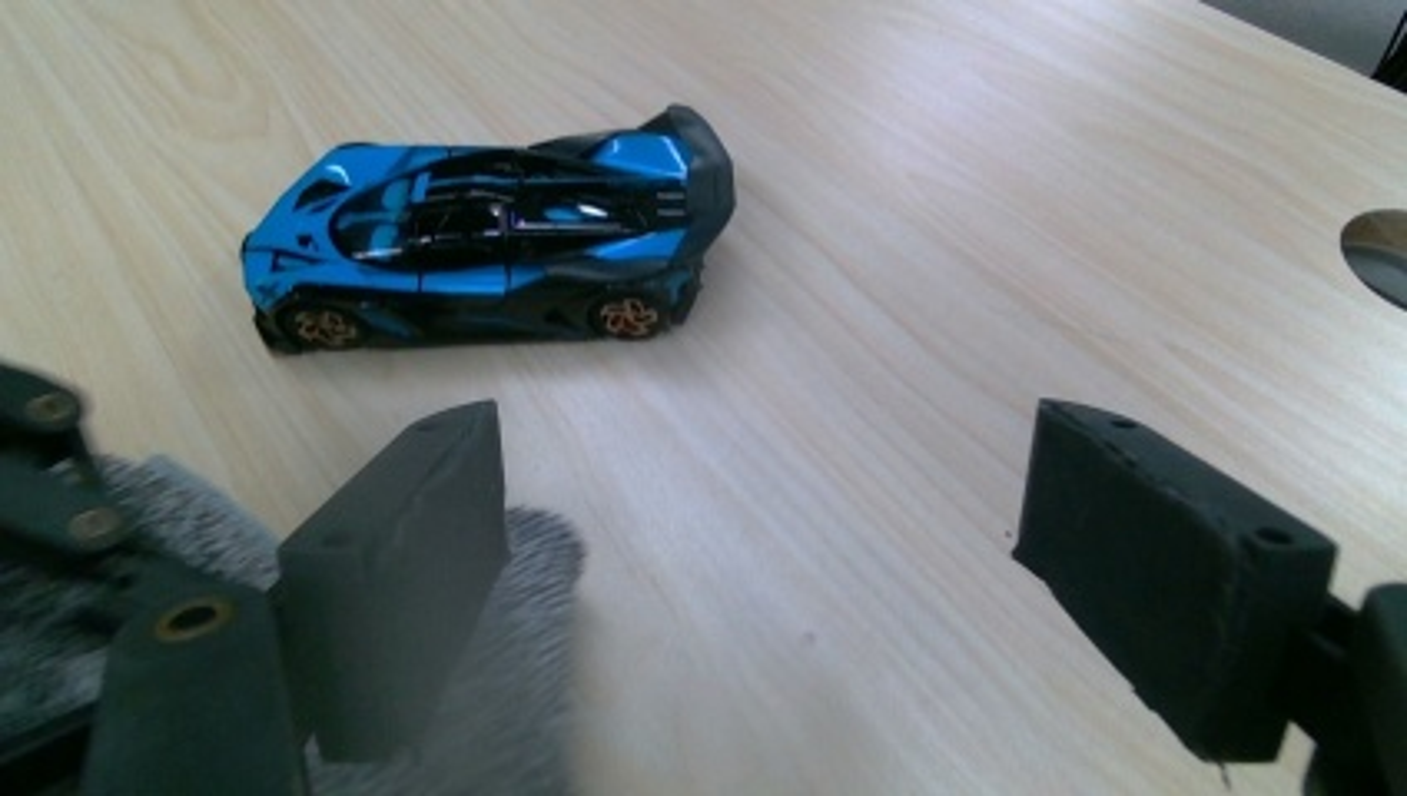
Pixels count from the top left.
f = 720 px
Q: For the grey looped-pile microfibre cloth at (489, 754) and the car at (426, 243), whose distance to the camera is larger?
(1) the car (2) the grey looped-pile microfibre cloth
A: (1)
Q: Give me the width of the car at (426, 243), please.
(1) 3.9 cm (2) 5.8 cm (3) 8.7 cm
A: (2)
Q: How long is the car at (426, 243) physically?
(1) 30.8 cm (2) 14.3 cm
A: (2)
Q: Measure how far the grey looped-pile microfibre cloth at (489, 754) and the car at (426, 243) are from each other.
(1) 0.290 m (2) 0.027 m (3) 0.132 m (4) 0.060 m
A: (3)
